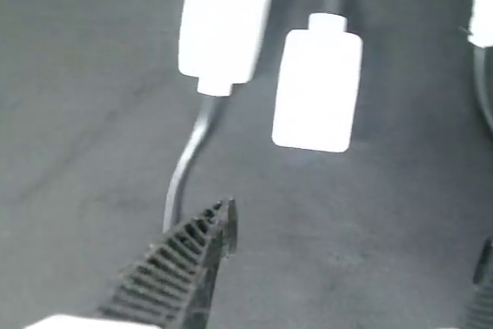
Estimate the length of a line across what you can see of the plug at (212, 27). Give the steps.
Real size ≈ 3.9 cm
Opposite edges: (181, 22), (263, 35)
Apparent size = sqrt((263 - 181)^2 + (35 - 22)^2) = 83 px
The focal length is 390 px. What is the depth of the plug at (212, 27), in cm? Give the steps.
Depth = focal length * real size / apparent size = 390 * 3.9 / 83 = 18.3 cm
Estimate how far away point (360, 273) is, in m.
0.196
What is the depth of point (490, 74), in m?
0.161
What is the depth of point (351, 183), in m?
0.185
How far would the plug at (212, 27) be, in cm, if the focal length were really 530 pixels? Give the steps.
Depth = focal length * real size / apparent size = 530 * 3.9 / 83 = 24.9 cm
